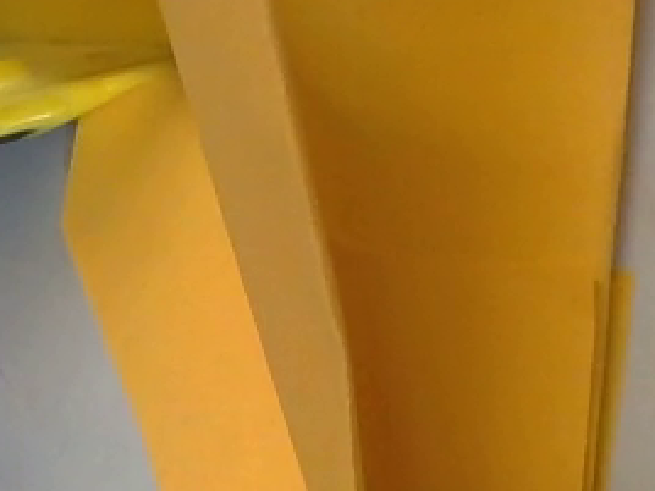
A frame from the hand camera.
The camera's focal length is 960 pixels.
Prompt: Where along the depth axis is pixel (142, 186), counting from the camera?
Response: 139 mm

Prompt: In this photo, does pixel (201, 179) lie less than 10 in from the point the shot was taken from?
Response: yes

